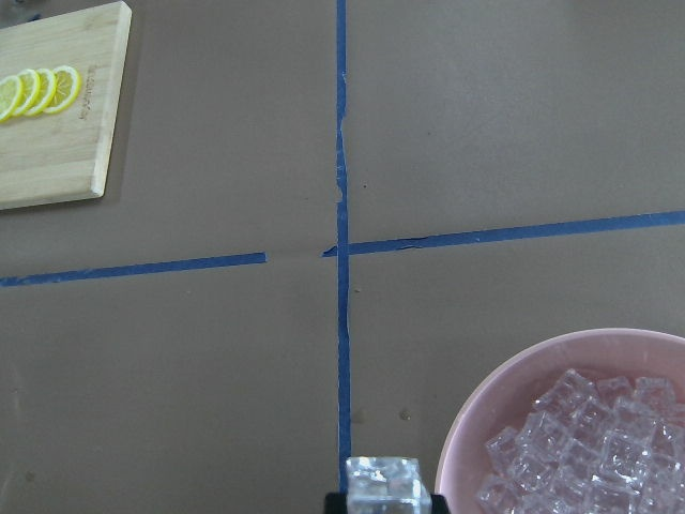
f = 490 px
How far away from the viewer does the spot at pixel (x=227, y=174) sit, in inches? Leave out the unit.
19.2

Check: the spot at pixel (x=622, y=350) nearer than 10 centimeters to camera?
No

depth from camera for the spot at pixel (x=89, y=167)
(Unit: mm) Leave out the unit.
510

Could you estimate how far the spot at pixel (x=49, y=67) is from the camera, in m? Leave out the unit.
0.569

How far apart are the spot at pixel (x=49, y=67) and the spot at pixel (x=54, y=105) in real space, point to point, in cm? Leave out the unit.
6.0

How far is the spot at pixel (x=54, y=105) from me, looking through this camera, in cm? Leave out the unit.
54.5

